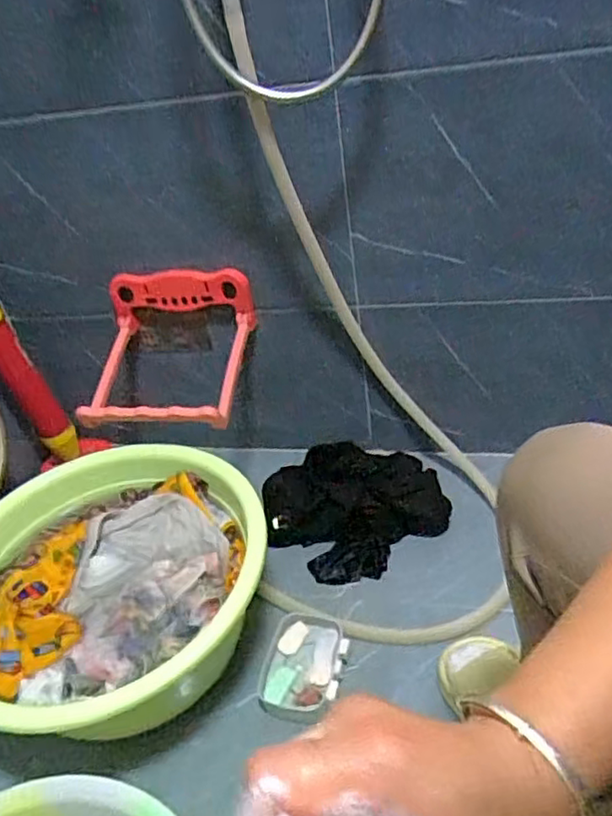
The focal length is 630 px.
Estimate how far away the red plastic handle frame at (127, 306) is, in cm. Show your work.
Endpoints: (75, 411), (231, 411)
True size ≈ 22.9 cm
Size in pixels = 231 - 75 = 156 px
Depth = focal length * true size / size in pixels = 630 * 22.9 / 156 = 92.5 cm
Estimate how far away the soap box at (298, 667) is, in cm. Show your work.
Endpoints: (316, 617), (290, 719)
True size ≈ 13.0 cm
Size in pixels = sqrt((316 - 290)^2 + (719 - 617)^2) = 105 px
Depth = focal length * true size / size in pixels = 630 * 13.0 / 105 = 78.0 cm
